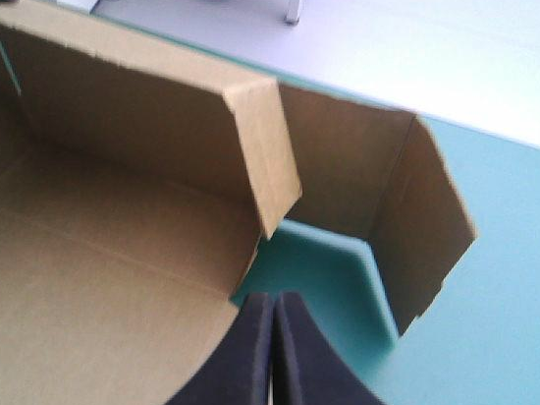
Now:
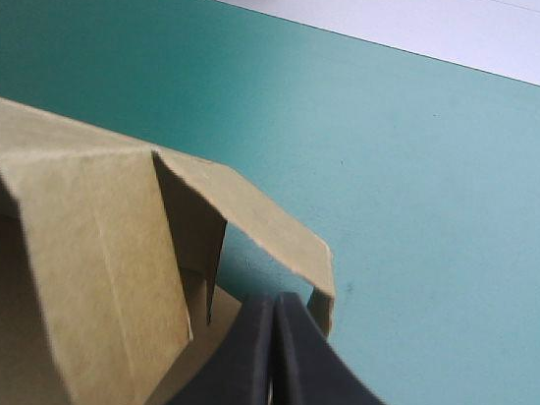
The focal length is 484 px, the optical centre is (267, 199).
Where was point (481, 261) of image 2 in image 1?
[487, 331]
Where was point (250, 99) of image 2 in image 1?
hidden
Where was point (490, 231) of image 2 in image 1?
[496, 297]
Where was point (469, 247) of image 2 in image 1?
[475, 314]
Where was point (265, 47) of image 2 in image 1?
hidden
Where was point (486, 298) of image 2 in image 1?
[492, 371]
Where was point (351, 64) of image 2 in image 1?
hidden
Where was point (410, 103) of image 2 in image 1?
hidden
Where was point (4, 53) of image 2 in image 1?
hidden
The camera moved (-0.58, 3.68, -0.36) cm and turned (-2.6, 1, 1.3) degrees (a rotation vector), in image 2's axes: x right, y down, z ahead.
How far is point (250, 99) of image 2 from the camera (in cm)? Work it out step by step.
In image 1: hidden, so can't triangulate
Depth ~ 56.5 cm
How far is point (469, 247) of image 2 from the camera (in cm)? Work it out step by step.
In image 1: (475, 314)
Lens distortion: small
Corrected for the turn = (475, 314) rotated by (2.6, -1, -1.3) degrees = (465, 286)
Disparity in y = 286 - 247 = 39 px
Pixels from centre = 286 - 199 = 87 px
Depth = (focal length * move down - pixels from centre * move ahead) / disparity = (484 * 3.68 - 87 * (-0.36)) / 39 = (1781.12 - (-31.32)) / 39 = 1812.44 / 39 = 46.5 cm
